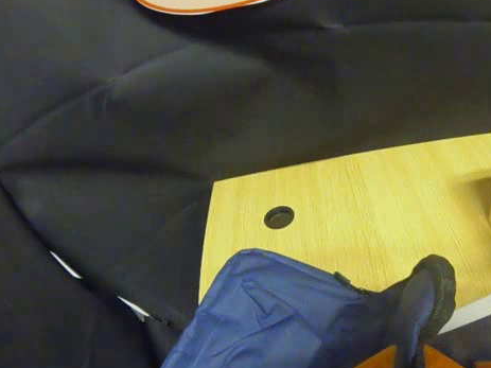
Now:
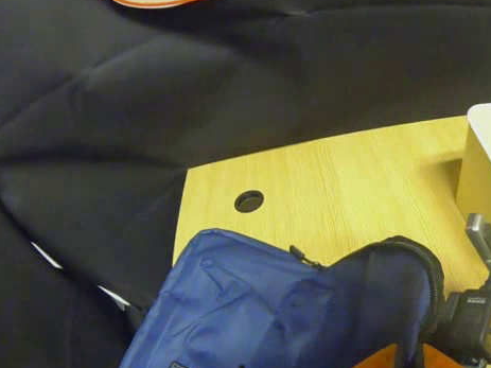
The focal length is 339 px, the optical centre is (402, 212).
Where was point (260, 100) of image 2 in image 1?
[292, 114]
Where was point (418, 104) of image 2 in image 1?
[450, 121]
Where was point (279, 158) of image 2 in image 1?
[309, 173]
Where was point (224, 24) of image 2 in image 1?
[257, 35]
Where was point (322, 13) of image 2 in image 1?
[360, 28]
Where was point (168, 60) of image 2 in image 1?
[198, 72]
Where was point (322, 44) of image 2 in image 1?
[359, 59]
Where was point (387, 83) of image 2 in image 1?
[421, 99]
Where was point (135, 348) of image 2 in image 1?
[168, 366]
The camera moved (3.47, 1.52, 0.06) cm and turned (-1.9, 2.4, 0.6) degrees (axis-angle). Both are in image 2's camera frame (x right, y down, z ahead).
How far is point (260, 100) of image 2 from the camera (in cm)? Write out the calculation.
Match in image 1: (292, 114)
Lens distortion: too large to triangulate
Depth ≈ 53.3 cm
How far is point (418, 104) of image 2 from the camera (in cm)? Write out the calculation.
Match in image 1: (450, 121)
Lens distortion: too large to triangulate
Depth ≈ 65.6 cm
